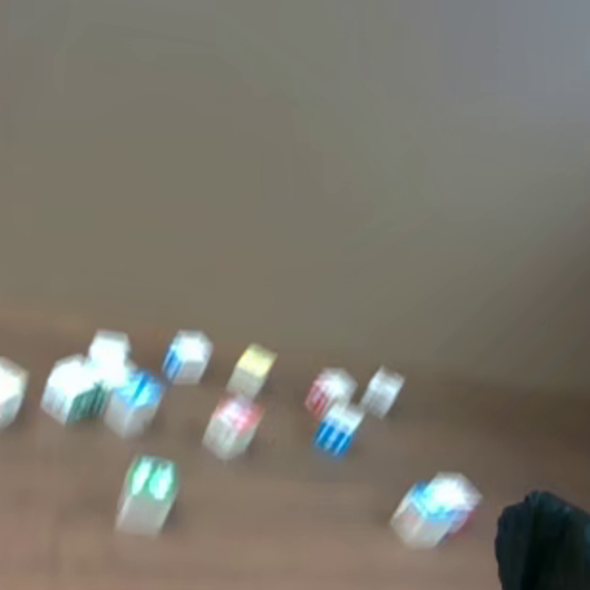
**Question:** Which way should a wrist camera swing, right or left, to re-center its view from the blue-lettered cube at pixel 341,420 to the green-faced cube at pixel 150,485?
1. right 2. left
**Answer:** 2.

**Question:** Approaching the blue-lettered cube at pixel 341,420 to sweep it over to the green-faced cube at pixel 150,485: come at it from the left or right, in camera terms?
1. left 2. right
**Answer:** 2.

